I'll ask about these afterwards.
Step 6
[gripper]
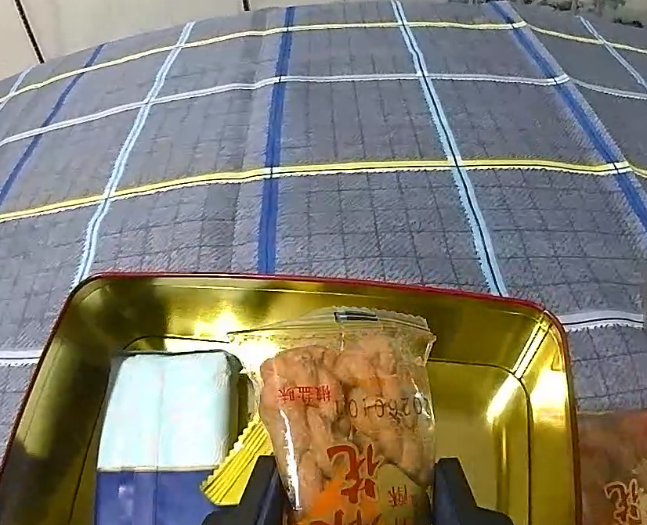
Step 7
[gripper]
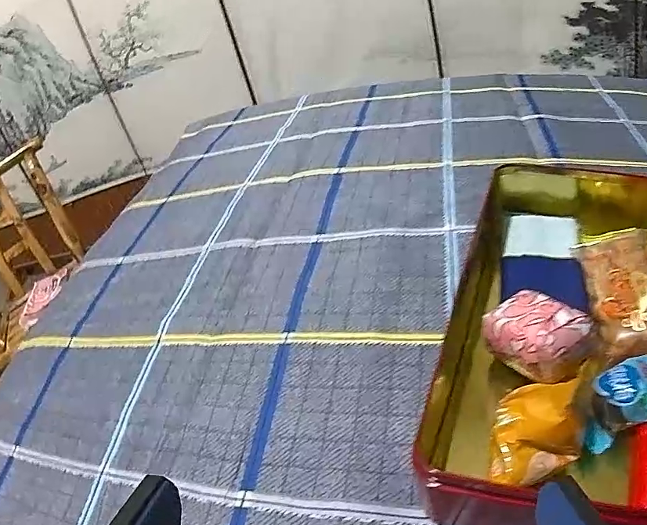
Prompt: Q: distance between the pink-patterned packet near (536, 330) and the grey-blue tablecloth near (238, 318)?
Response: about 20.3 cm

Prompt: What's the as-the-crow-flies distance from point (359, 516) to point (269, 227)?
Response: about 27.4 cm

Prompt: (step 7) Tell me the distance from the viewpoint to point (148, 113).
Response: about 139.1 cm

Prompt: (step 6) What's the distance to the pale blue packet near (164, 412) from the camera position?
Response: about 16.3 cm

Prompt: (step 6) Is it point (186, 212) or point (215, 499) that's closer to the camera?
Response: point (215, 499)

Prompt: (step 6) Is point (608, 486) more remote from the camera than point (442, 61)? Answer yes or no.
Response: no

